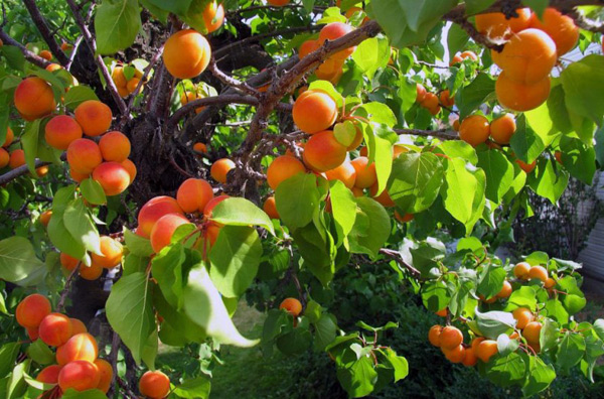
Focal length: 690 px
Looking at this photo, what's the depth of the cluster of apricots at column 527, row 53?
about 53.8 cm

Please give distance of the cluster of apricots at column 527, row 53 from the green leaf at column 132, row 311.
about 39.2 cm

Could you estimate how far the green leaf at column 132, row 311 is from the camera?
about 60.2 cm

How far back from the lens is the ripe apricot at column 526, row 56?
about 54.0 cm

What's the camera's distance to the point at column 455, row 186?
about 79.1 cm

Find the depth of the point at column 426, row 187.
about 77.7 cm

